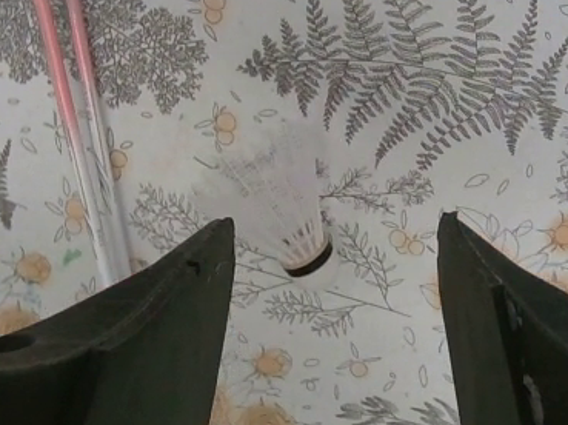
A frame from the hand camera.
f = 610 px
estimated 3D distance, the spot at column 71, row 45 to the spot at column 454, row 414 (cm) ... 27.9
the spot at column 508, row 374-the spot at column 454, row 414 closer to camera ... spot at column 508, row 374
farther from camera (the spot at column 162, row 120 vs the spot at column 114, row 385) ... spot at column 162, row 120
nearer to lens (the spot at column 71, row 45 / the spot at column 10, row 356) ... spot at column 10, row 356
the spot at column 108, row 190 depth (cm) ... 32.4
